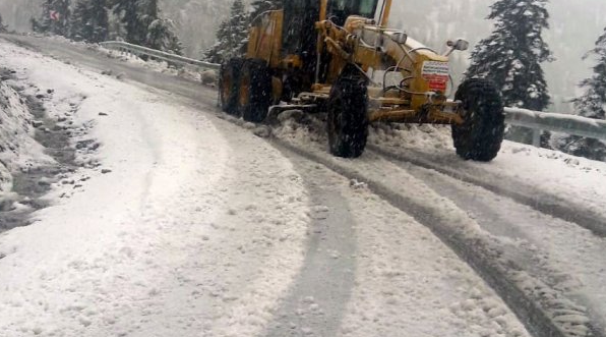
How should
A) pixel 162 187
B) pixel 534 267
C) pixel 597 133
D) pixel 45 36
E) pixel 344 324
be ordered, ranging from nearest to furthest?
1. pixel 344 324
2. pixel 534 267
3. pixel 162 187
4. pixel 597 133
5. pixel 45 36

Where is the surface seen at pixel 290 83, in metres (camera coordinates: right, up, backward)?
(-0.24, 1.60, -11.06)

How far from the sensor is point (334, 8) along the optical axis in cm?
1007

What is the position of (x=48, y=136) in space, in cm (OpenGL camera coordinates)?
(-390, 48, -893)

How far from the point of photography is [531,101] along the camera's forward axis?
69.3 ft

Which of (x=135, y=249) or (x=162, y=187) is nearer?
(x=135, y=249)

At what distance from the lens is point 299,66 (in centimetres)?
1065

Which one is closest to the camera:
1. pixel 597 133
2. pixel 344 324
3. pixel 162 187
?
pixel 344 324

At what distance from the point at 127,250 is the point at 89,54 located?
22565mm

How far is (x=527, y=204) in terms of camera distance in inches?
243

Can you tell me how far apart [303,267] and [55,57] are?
18207mm

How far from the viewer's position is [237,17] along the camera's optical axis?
3635 cm

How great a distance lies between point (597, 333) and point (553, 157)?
563 cm

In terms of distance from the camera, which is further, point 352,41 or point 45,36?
point 45,36

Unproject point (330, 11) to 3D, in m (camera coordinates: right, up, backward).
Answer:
(0.48, 2.71, -10.05)

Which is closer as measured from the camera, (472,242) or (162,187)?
(472,242)

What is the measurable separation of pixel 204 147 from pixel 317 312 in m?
4.78

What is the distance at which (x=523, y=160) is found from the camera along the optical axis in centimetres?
839

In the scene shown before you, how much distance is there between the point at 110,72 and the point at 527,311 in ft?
51.1

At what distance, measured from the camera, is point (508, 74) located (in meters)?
21.5

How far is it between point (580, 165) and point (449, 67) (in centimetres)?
230

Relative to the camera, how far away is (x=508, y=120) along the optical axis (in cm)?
1054

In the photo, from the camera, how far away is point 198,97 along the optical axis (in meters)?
14.4
